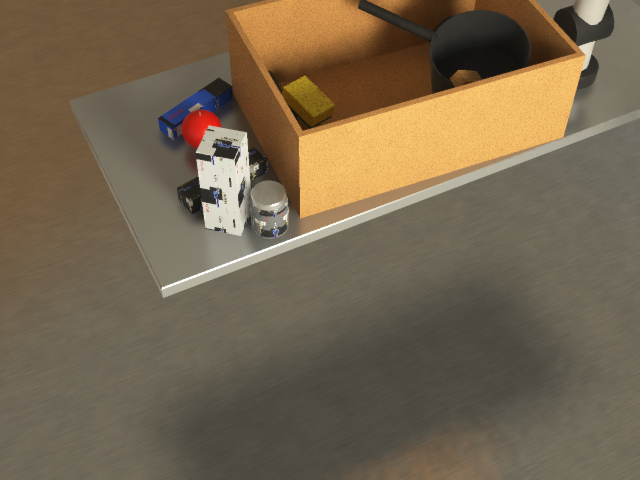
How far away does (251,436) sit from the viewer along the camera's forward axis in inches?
91.85

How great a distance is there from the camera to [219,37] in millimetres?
3315

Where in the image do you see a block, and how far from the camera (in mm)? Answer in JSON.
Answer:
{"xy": [464, 77], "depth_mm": 1855}

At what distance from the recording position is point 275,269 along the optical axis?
266.4cm

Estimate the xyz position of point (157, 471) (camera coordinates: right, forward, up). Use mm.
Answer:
(-383, 2273, -546)

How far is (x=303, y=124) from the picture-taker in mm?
2057

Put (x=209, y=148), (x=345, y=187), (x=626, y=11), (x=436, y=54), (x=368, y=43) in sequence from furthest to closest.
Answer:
1. (x=626, y=11)
2. (x=368, y=43)
3. (x=436, y=54)
4. (x=345, y=187)
5. (x=209, y=148)

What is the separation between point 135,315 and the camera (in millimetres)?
2562

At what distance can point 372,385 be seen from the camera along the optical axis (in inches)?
95.54

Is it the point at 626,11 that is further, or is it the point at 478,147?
the point at 626,11

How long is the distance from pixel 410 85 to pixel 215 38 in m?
1.34

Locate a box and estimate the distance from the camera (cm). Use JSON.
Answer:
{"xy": [195, 102], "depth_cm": 205.0}

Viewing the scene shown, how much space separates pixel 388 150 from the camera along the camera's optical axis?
1.85 m

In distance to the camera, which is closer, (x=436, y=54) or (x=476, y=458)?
(x=436, y=54)

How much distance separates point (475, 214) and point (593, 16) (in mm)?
894

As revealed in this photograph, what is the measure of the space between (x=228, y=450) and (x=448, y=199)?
39.80 inches

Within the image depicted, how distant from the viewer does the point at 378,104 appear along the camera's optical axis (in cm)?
209.9

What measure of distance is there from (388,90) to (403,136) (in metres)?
0.32

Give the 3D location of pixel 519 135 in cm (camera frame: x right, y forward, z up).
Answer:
(40.9, 197.5, 21.4)
